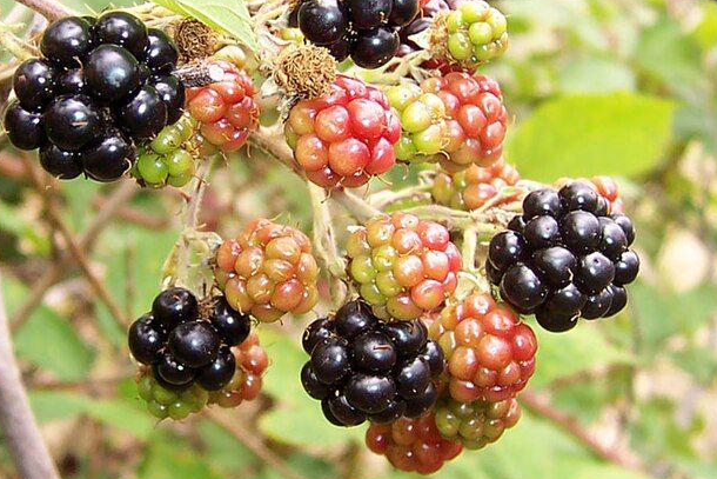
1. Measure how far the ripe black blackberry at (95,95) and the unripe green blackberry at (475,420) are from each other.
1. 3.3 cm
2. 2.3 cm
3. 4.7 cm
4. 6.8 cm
4. 6.8 cm
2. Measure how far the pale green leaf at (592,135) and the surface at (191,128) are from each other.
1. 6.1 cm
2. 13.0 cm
2. 13.0 cm
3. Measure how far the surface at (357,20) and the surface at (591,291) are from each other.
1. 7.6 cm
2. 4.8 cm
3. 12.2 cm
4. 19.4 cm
2. 4.8 cm
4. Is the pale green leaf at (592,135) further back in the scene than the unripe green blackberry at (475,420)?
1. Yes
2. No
1. Yes
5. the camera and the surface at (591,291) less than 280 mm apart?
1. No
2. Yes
2. Yes
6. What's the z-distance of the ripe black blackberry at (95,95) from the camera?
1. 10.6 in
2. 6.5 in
2. 6.5 in
